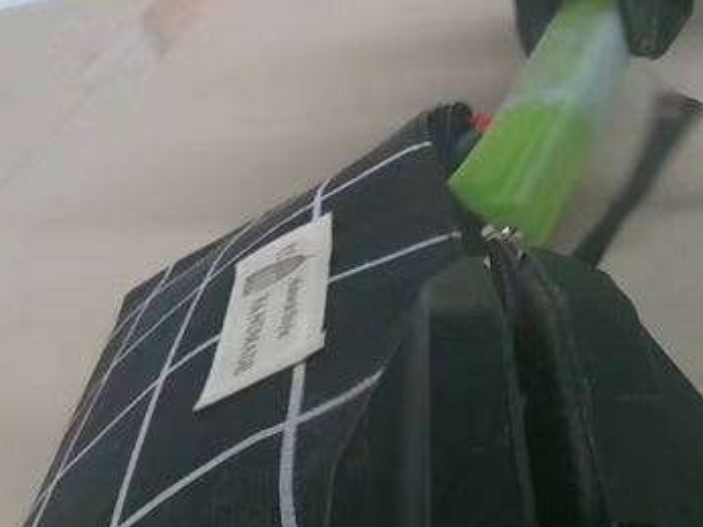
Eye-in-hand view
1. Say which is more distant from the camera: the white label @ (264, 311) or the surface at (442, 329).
My answer is the white label @ (264, 311).
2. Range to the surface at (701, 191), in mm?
That's 232 millimeters.
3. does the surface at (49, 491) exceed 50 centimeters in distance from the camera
No
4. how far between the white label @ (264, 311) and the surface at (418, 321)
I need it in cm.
Looks like 10.2 centimeters.
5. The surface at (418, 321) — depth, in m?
Approximately 0.075 meters.
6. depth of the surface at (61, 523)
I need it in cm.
About 16.6 centimeters.
